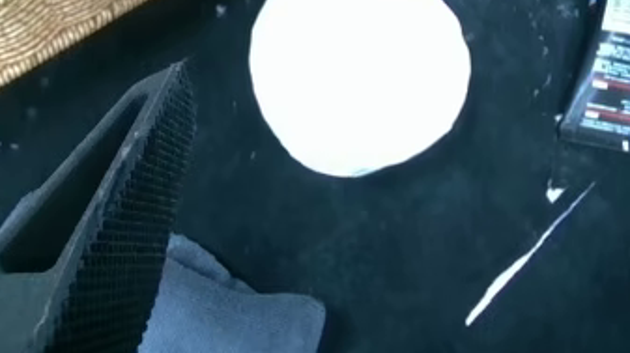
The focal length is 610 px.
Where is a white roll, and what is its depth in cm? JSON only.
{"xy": [359, 51], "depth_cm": 28.2}
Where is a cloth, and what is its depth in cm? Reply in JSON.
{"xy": [225, 352], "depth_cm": 22.4}
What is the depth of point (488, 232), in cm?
30.5
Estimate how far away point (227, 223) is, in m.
0.28
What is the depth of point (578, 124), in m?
0.33
